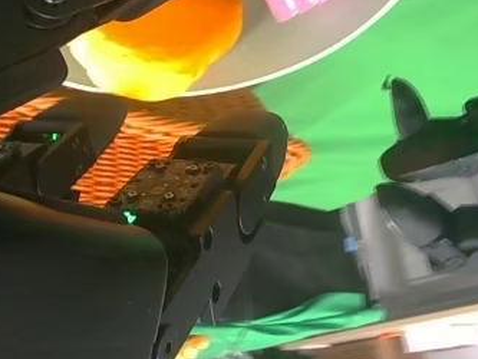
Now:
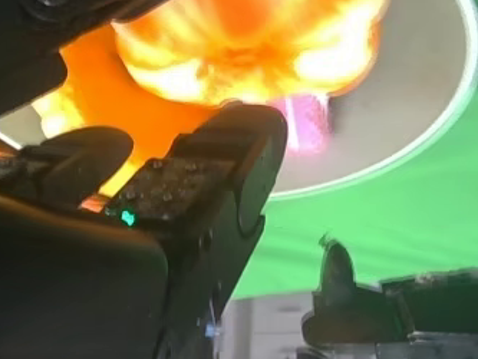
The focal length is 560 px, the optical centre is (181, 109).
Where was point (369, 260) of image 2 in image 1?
hidden
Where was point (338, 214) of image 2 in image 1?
[420, 80]
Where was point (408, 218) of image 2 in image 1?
out of view
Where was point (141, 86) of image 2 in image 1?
out of view
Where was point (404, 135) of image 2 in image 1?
out of view
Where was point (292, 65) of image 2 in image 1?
out of view
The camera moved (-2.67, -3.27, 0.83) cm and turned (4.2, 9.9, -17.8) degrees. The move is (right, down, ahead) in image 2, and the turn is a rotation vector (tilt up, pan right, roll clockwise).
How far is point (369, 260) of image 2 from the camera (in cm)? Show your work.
In image 1: hidden, so can't triangulate
Estimated depth ≈ 60.8 cm
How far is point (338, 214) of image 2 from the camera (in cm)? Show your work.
In image 1: (420, 80)
Lens distortion: small
Corrected for the turn = (420, 80) rotated by (-4.2, -9.9, 17.8) degrees = (306, 177)
Parallax in y = 177 - 214 = -37 px
Pixels from centre = 177 - 109 = 68 px
Depth = (focal length × move down - pixels from centre × move ahead) / parallax = (560 × (-3.27) - 68 × 0.83) / (-37) = (-1831.2 - 56.44) / (-37) = -1887.64 / (-37) = 51.0 cm
